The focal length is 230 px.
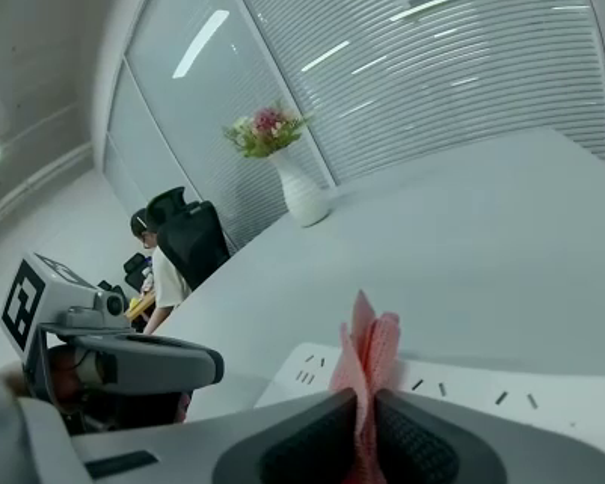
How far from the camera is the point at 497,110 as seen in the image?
0.535m

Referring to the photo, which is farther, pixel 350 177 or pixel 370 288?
pixel 350 177

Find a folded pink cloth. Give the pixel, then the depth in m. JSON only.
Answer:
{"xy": [371, 340], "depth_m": 0.095}

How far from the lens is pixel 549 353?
2.90 inches

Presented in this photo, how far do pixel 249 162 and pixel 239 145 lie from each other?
0.800 metres

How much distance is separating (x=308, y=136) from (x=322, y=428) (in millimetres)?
1088

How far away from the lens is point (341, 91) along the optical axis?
0.834 metres

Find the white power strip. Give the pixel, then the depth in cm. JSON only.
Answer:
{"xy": [555, 407], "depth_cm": 4.1}

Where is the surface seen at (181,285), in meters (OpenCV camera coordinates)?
(-0.664, 0.217, 1.226)

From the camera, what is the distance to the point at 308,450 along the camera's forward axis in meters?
0.060

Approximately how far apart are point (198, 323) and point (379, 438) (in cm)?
47.7

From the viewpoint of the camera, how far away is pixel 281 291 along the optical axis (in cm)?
36.7

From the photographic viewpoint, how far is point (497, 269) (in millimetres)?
155

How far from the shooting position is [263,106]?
1.088 meters

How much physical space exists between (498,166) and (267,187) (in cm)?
118.3

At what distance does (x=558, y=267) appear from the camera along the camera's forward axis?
0.112 meters

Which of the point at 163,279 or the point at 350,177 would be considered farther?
the point at 163,279

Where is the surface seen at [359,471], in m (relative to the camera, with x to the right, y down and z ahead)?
(0.020, 0.109, 0.074)
